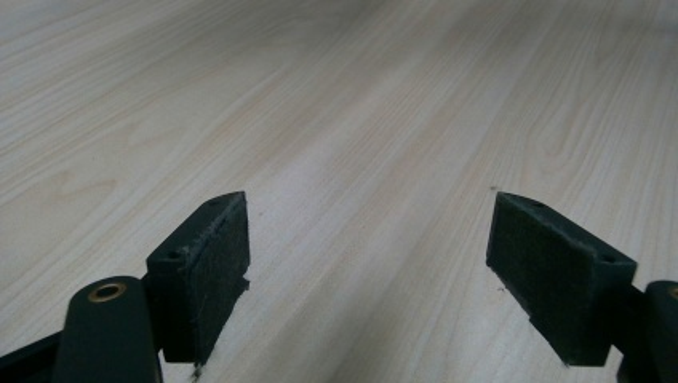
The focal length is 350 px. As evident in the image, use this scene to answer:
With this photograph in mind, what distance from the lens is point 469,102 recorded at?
0.673 ft

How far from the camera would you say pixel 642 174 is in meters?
0.18

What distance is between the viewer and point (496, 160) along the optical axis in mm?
184

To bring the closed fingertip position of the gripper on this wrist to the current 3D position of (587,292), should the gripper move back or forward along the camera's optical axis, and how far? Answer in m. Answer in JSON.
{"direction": "back", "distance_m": 0.048}

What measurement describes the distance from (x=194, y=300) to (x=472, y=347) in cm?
11.2

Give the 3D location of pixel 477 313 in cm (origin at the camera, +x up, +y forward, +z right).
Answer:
(-5.0, 14.1, 5.6)

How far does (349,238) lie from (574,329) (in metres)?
0.10

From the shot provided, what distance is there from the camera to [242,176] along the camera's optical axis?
169 millimetres

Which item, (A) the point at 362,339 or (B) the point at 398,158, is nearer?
(A) the point at 362,339

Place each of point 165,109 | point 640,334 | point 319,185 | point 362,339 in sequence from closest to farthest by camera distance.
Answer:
point 640,334, point 362,339, point 319,185, point 165,109

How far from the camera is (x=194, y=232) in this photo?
0.233 ft

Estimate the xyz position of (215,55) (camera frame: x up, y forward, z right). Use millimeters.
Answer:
(85, 215, -77)

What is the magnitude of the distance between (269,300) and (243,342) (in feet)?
0.06

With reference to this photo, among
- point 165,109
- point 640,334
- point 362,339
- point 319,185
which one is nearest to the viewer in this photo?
point 640,334

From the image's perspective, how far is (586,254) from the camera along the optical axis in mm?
66

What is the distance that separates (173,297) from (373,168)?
0.413 ft

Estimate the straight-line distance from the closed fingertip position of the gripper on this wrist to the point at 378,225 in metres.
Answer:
0.05

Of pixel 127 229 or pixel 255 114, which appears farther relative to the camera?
pixel 255 114

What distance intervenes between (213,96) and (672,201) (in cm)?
24.9

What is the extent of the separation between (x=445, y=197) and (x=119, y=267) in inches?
5.83

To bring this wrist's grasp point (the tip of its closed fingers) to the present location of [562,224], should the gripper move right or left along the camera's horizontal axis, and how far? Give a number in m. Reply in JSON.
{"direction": "right", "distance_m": 0.040}

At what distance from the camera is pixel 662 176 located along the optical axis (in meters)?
0.18

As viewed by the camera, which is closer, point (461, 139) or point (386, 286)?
point (386, 286)

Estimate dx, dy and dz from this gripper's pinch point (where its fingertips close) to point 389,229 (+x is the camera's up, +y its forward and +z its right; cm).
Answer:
(-1.0, 4.5, 1.3)

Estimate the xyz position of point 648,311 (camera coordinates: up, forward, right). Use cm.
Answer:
(-2.1, 6.0, 5.4)

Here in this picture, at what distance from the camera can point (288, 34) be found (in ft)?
0.75

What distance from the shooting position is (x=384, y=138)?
187mm
